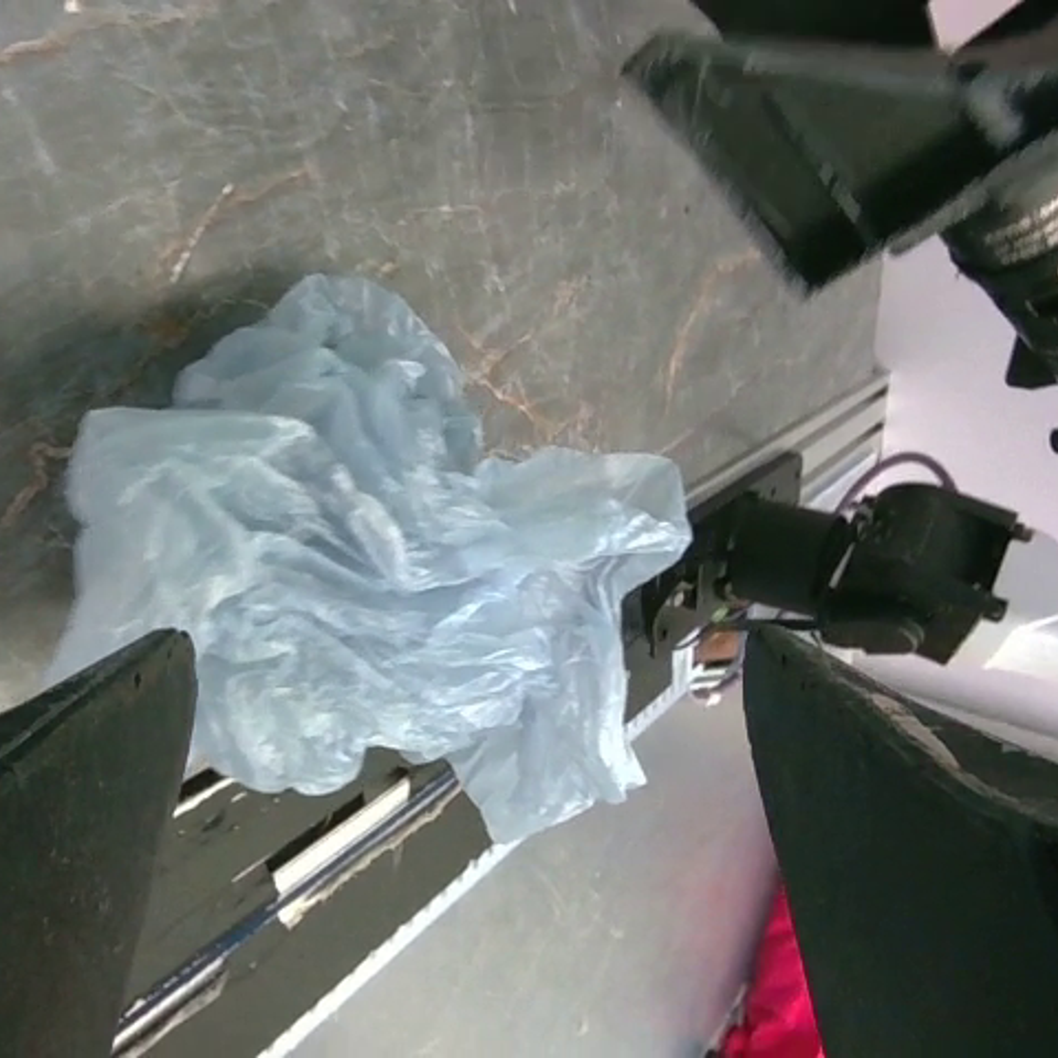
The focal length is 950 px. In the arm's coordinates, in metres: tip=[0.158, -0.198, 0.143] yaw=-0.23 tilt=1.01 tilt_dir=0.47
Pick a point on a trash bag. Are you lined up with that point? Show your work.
Trash bag: at (393, 574)
Going straight down, the gripper lands at: (266, 585)
Gap right in the picture ≈ 0.023 m
Gap up in the picture ≈ -0.003 m
Picture right, in the arm's axes = (cos(yaw), sin(yaw)) = (cos(-0.23), sin(-0.23)) = (0.974, -0.228)
Picture up, in the arm's axes = (-sin(yaw), cos(yaw)) = (0.228, 0.974)
Move = gap right × picture right + gap up × picture up = 0.023 × (0.974, -0.228) + (-0.003) × (0.228, 0.974) = (0.022, -0.008) m
Goal = tip + move = (0.158, -0.198) + (0.022, -0.008) = (0.180, -0.206) m
Distance to move = √(0.022² + (-0.008)²) = 0.023 m
Lined up (within 0.02 m)? 0.023 ≥ 0.02, so no
